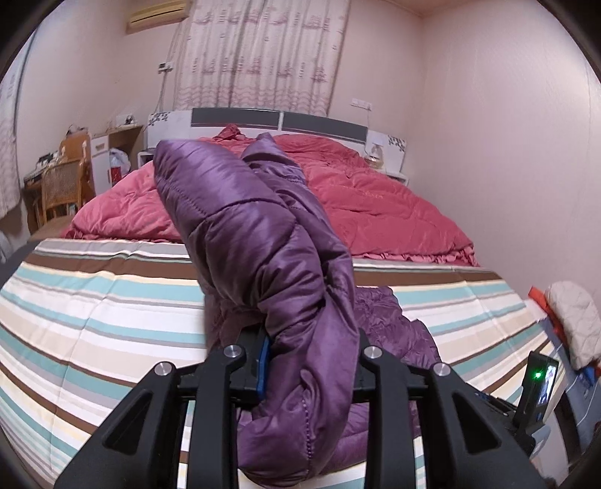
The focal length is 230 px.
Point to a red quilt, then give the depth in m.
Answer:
[375, 203], 0.946 m

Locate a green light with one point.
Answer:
(538, 375)

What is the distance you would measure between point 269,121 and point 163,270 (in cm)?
209.2

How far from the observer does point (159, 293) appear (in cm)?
33.9

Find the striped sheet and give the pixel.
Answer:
(94, 312)

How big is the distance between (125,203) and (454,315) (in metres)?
1.027

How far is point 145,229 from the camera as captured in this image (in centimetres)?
54.9

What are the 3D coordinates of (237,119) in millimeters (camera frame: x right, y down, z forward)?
(-617, -1298, 1951)

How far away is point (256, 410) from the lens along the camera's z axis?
0.228 feet

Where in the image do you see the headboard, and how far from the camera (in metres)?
(277, 120), 2.022 metres

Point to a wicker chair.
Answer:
(60, 188)

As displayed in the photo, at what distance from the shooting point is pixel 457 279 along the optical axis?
533mm

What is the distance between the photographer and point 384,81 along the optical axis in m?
1.909

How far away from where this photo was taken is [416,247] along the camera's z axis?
756 millimetres

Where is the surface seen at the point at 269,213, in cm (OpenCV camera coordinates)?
(-1.2, -1.5, 9.2)

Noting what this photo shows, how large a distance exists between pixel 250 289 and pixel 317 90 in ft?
8.058

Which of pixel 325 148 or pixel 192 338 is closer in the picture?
pixel 192 338

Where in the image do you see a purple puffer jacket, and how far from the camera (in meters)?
(263, 240), 0.088 meters

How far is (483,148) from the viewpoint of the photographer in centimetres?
118.6

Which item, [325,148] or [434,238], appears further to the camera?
[325,148]

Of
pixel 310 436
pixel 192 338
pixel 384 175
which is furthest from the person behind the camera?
pixel 384 175

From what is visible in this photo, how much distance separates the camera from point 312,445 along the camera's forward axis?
64 millimetres

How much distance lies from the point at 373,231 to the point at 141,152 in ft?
7.866
